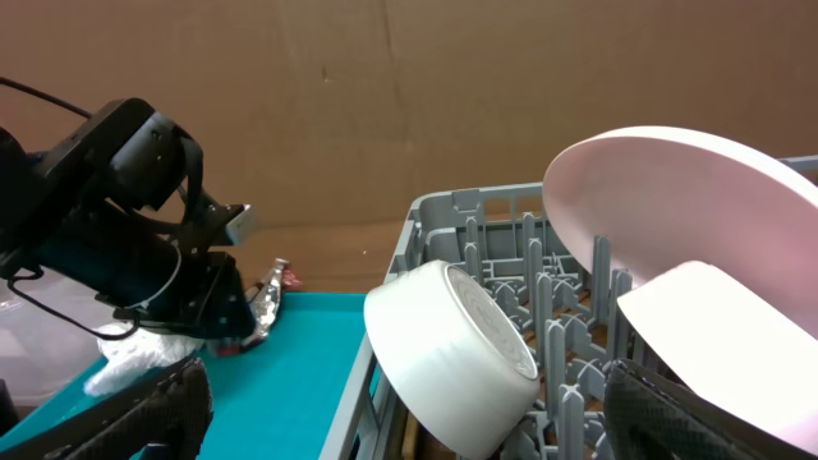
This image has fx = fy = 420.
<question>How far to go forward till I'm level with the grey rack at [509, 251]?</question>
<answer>approx. 32.7 cm</answer>
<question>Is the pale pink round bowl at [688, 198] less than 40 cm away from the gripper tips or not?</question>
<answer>yes</answer>
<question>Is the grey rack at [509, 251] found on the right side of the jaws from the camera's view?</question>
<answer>yes</answer>
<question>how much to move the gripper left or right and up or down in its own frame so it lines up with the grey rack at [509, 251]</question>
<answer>right by 11.0 cm, down by 13.7 cm</answer>
